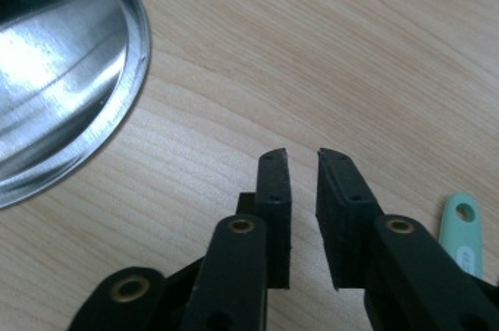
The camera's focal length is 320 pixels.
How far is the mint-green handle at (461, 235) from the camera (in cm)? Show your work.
Real size ≈ 1.6 cm
Opposite edges: (439, 235), (480, 235)
Size in pixels = 480 − 439 = 41 px
Depth = focal length × real size ÷ size in pixels = 320 × 1.6 ÷ 41 = 12.5 cm
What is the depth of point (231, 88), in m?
0.148
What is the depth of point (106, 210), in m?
0.126
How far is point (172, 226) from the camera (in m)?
0.126
